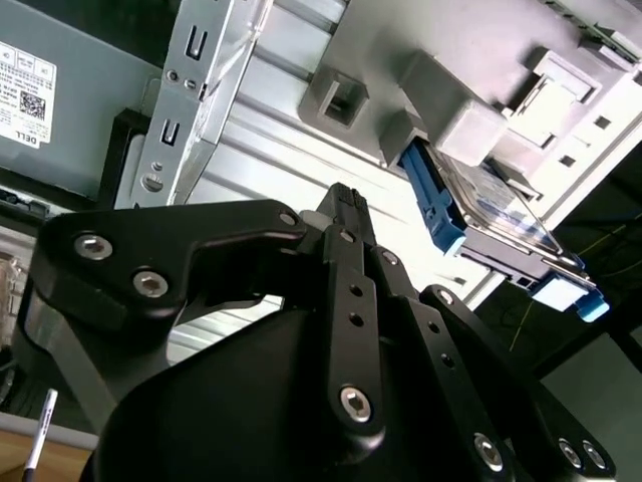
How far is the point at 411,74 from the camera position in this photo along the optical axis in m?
0.302

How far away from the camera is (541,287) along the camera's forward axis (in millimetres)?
235

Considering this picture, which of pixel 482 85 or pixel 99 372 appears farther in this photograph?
pixel 482 85

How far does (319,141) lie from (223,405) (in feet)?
1.013

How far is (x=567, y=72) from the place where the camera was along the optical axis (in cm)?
30.1

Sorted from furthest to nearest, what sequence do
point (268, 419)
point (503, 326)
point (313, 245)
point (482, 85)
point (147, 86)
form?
1. point (503, 326)
2. point (482, 85)
3. point (147, 86)
4. point (313, 245)
5. point (268, 419)

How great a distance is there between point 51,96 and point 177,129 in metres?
0.060

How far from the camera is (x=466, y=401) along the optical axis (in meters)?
0.076

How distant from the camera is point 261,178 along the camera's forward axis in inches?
14.55

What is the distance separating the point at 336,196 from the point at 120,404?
4.43 inches

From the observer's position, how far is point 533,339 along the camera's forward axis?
1.692 metres

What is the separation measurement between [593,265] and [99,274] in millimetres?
1770

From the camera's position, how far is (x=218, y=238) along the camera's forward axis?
93 millimetres

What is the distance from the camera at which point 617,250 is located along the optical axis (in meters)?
1.440

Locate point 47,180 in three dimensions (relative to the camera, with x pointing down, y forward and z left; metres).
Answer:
(-0.029, 0.192, 0.133)

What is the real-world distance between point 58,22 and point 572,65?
330mm

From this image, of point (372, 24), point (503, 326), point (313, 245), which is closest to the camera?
point (313, 245)

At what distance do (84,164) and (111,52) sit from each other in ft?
0.182

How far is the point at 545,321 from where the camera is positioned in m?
1.633

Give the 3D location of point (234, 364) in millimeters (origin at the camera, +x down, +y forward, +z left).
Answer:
(22, 71, 15)

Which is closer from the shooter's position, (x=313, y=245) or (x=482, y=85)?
(x=313, y=245)

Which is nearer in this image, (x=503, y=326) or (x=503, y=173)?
(x=503, y=173)

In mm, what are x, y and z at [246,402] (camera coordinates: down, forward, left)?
(27, 65, 12)
